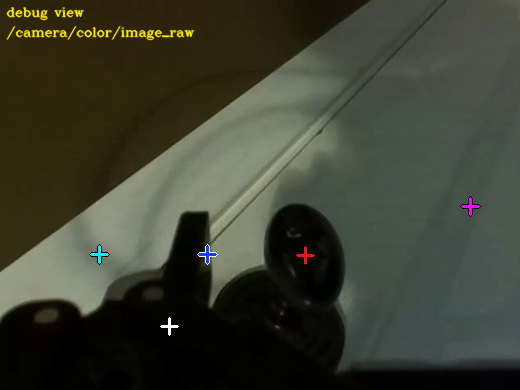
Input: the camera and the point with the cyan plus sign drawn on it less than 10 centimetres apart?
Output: no
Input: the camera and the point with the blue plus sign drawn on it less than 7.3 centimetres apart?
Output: no
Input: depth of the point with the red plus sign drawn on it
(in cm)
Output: 26.4 centimetres
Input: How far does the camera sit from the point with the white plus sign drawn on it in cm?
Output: 10.7 centimetres
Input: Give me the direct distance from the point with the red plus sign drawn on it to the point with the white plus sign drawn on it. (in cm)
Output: 16.2 centimetres
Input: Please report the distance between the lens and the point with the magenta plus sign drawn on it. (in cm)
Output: 43.8 centimetres
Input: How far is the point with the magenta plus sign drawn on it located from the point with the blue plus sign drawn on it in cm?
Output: 33.6 centimetres
